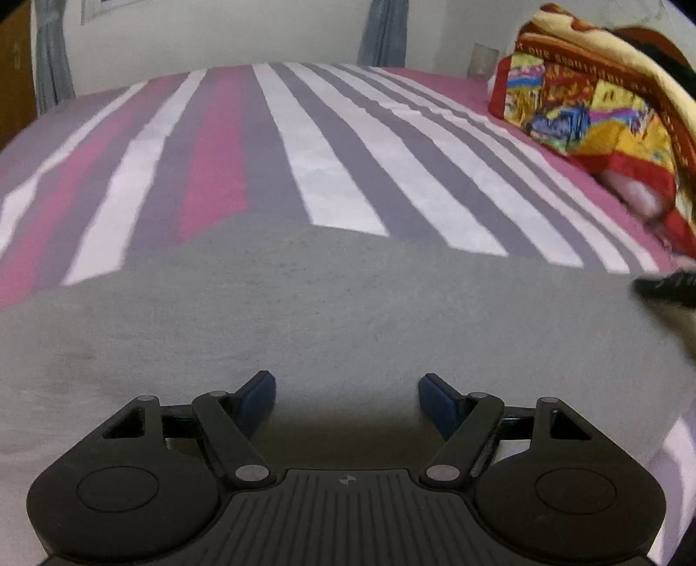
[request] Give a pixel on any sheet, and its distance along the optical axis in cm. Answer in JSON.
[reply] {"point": [331, 153], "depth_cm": 32.9}
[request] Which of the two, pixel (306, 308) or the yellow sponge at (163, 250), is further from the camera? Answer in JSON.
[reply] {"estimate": null}
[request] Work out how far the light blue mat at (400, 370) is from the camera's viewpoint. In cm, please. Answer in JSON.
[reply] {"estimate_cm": null}
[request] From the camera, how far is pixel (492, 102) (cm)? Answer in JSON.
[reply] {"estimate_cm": 69.4}
